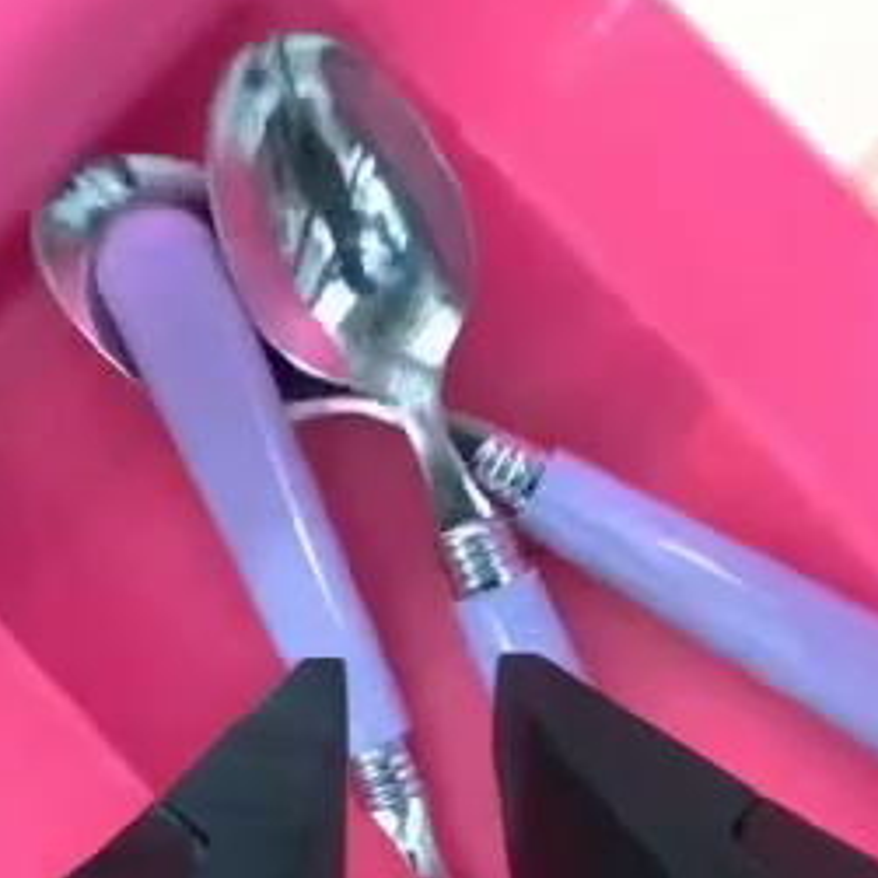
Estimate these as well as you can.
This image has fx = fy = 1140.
Teleop here, how wide is the purple-blue handle seen at (162,281) so I can set the jaws? Something like 0.015 m.
The purple-blue handle seen at (162,281): how long? 0.083 m.
